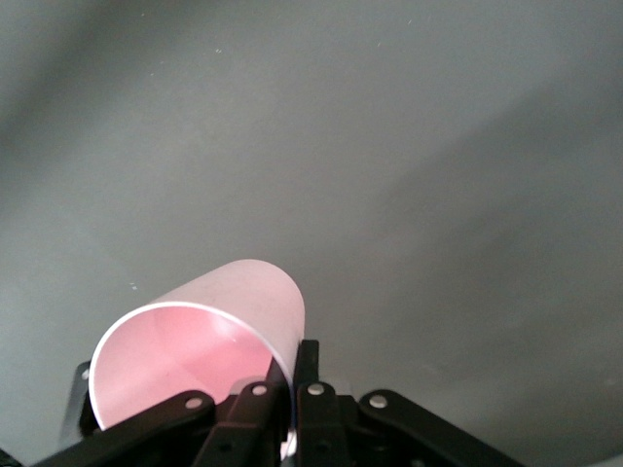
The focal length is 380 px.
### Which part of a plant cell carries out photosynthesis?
The chloroplast

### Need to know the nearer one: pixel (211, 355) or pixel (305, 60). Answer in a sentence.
It looks like pixel (211, 355) is nearer.

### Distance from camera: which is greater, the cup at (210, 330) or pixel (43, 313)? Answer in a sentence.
I'd go with pixel (43, 313).

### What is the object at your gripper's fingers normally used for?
Holding drinks

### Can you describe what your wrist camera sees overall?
A pink cup with its open end showing is at the black fingers of my gripper, near the bottom of the view. Behind it is a mostly bare, smooth grey surface with soft shadows and a few tiny pale specks.

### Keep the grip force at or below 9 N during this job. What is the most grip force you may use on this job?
I may use at most 9 N of grip force.

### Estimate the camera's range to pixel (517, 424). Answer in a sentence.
It's roughly 26.2 inches from the lens.

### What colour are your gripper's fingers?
Black

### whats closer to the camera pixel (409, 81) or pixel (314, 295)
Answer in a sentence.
The closer one is pixel (409, 81).

